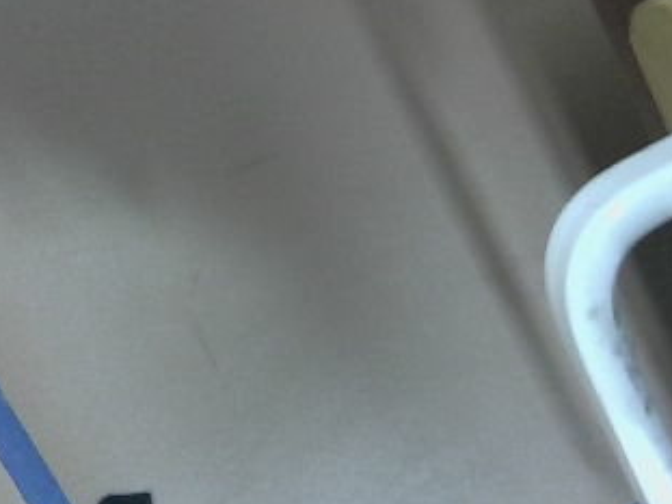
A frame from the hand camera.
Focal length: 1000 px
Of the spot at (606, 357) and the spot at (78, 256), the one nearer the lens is the spot at (606, 357).
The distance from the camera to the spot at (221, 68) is 0.275 m.
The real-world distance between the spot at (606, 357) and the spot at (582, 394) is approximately 0.170 m.
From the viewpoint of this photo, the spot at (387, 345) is 0.297 m away.
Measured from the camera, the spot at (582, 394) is 0.309 m away.
